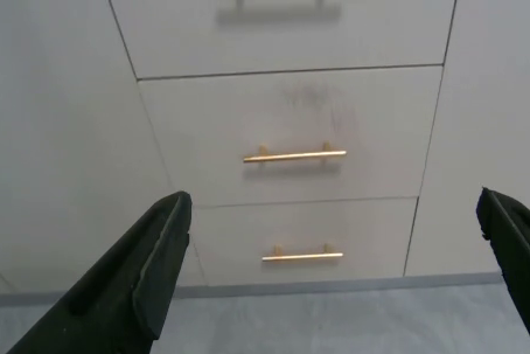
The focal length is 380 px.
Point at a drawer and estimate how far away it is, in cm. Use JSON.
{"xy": [195, 36], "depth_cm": 45.7}
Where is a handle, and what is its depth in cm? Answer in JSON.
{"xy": [329, 255], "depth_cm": 71.8}
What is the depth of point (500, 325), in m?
0.80
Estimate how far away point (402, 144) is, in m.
0.58
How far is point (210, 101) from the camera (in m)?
0.52
